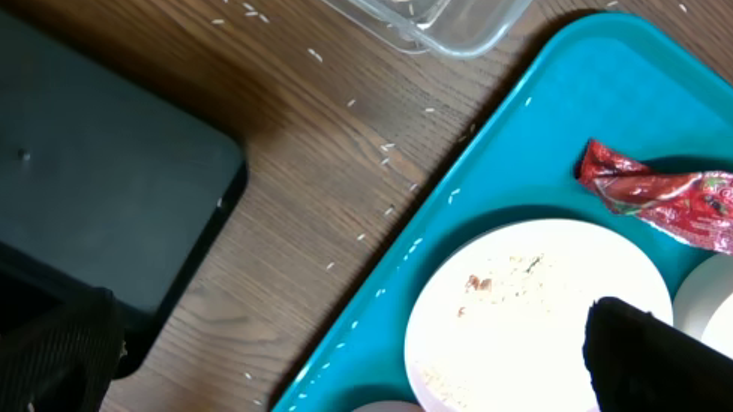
### If the gripper slid straight sideways into the red foil wrapper at pixel (729, 211), which side of the red foil wrapper at pixel (729, 211), as the camera sees it, would not take the hit, right or left?
Right

### If the image were mistakenly rotated 180 degrees, which side of centre would the white bowl at pixel (492, 349) land on, right or left?
Left

